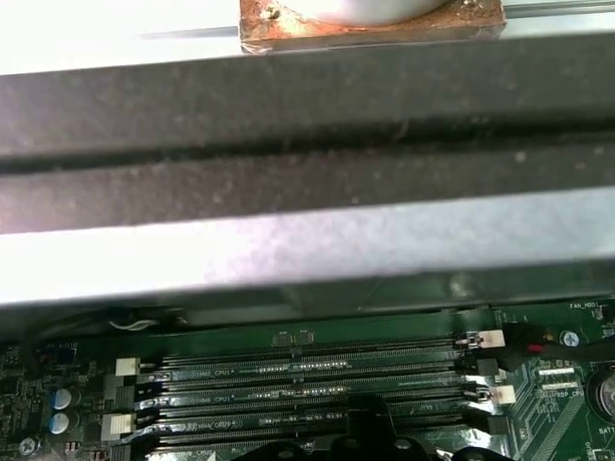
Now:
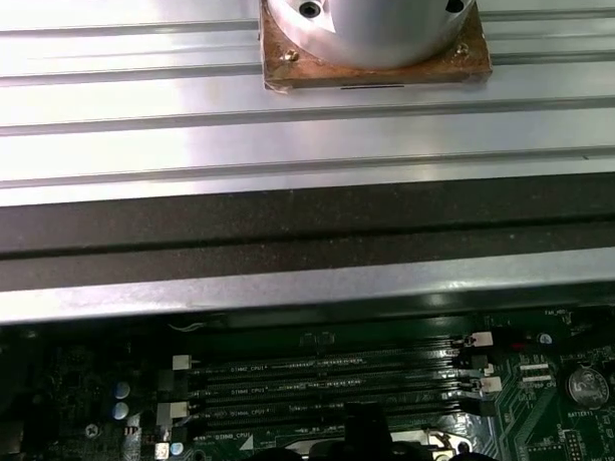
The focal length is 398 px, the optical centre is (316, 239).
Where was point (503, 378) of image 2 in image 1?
[517, 386]
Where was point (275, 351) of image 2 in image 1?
[243, 352]
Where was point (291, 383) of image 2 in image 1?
[262, 390]
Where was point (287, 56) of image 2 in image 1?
[266, 13]
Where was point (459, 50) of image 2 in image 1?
[467, 1]
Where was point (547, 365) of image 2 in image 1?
[572, 369]
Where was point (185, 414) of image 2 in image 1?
[129, 429]
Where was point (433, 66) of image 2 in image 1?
[436, 20]
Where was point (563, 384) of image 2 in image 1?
[593, 393]
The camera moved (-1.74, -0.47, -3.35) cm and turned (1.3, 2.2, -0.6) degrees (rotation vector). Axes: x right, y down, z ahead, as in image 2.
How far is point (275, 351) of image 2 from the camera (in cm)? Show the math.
Same point in image 1: (243, 352)
Lens distortion: small
Without the rotation = (243, 352) rotated by (-1.3, -2.2, 0.6) degrees = (225, 362)
Parallax in x = 225 - 275 = -50 px
Pixels from centre = 225 - 316 = -91 px
Depth = (focal length * move right - pixels from centre * move ahead) / parallax = (398 * (-1.74) - (-91) * (-3.35)) / (-50) = (-692.52 - 304.85) / (-50) = -997.37 / (-50) = 19.9 cm
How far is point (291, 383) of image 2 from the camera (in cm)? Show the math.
Same point in image 1: (262, 390)
Lens distortion: small
Without the rotation = (262, 390) rotated by (-1.3, -2.2, 0.6) degrees = (244, 401)
Parallax in x = 244 - 291 = -47 px
Pixels from centre = 244 - 316 = -72 px
Depth = (focal length * move right - pixels from centre * move ahead) / parallax = (398 * (-1.74) - (-72) * (-3.35)) / (-47) = (-692.52 - 241.2) / (-47) = -933.72 / (-47) = 19.9 cm
